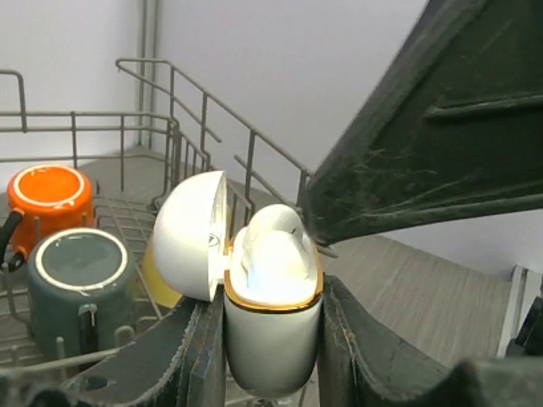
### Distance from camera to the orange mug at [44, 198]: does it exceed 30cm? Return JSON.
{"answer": true}

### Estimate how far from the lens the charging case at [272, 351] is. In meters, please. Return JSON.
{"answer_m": 0.111}

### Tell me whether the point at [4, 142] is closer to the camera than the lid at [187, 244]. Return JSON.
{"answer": false}

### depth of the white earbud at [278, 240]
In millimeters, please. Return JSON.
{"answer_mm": 126}

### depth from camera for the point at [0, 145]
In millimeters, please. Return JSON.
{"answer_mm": 801}

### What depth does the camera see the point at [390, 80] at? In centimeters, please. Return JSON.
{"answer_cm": 11.8}

